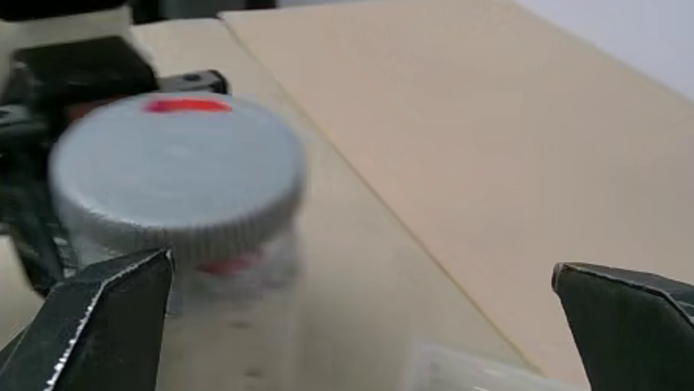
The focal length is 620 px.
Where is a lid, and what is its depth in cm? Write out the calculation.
Pixel: (195, 174)
Endpoints: (50, 179), (304, 179)
Size in pixels = 304 - 50 = 254 px
True size ~ 4.9 cm
Depth = focal length * true size / size in pixels = 620 * 4.9 / 254 = 12.0 cm
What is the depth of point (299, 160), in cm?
12.9
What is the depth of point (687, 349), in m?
0.071
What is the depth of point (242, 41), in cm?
65.1
